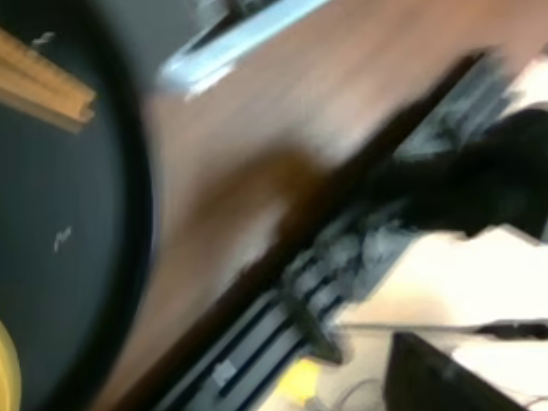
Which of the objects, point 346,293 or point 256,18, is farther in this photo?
point 346,293

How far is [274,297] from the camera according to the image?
1.411 ft

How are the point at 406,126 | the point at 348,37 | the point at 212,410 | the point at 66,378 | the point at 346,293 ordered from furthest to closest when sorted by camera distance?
the point at 406,126
the point at 348,37
the point at 346,293
the point at 212,410
the point at 66,378

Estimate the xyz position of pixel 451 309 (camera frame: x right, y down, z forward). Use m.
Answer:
(0.565, 0.333, 1.985)

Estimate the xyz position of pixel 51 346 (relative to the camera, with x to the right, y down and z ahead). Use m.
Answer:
(-0.139, 0.088, 0.348)

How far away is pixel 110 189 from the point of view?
369 mm

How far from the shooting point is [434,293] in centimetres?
193.7

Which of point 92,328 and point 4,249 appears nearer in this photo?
point 4,249

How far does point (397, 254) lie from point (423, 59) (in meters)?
0.198

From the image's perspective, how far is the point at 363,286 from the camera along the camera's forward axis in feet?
1.528

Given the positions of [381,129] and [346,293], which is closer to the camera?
[346,293]

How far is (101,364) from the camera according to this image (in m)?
0.358

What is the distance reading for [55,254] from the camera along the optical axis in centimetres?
34.8

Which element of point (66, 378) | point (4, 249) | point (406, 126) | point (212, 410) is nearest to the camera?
point (4, 249)

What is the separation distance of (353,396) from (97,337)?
4.960ft

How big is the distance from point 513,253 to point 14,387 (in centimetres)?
211.1

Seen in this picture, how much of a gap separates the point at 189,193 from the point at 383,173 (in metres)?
0.168

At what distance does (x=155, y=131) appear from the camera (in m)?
0.390

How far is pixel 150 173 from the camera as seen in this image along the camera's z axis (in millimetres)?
377

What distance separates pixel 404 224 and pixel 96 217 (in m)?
0.246

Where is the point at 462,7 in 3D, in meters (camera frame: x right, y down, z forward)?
(0.188, -0.200, 0.595)

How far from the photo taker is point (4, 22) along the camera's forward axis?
32.6 cm

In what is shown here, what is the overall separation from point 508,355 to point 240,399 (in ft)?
6.577
